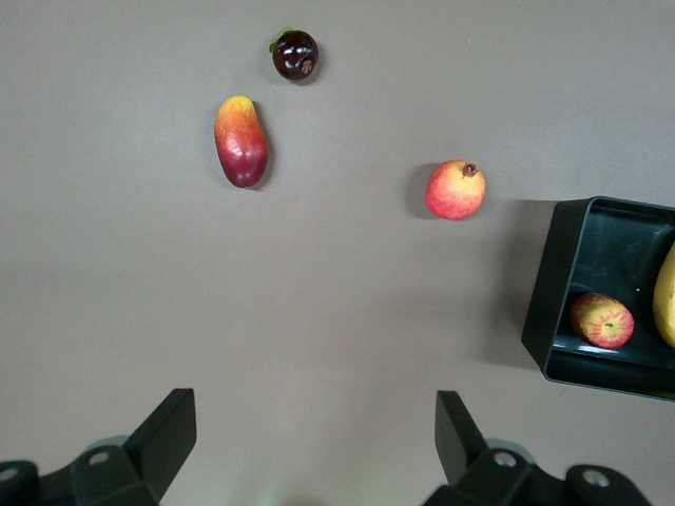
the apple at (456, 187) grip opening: 7 cm
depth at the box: 59 cm
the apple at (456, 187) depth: 52 cm
